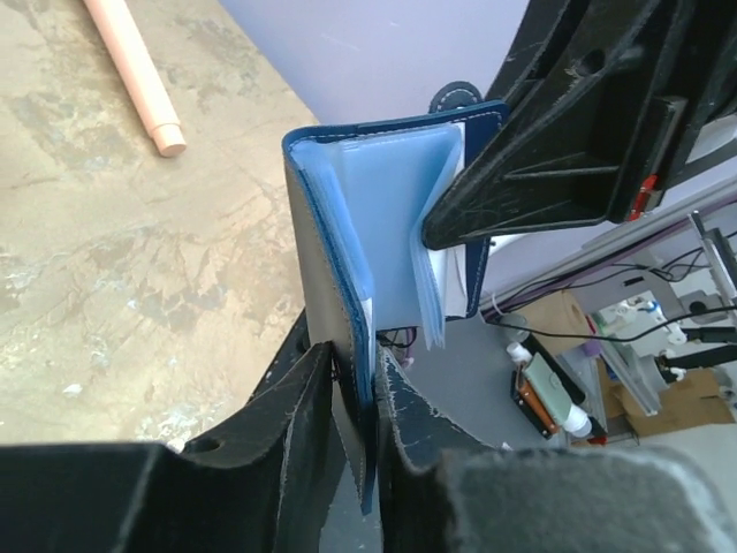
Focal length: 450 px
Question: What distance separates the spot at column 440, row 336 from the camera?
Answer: around 0.189m

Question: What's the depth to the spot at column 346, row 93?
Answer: around 0.686m

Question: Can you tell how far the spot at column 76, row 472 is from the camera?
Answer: around 0.032m

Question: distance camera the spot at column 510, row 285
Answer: around 0.793m

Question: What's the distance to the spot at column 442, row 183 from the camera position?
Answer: around 0.164m

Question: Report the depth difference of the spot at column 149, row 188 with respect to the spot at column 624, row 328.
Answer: around -0.941m

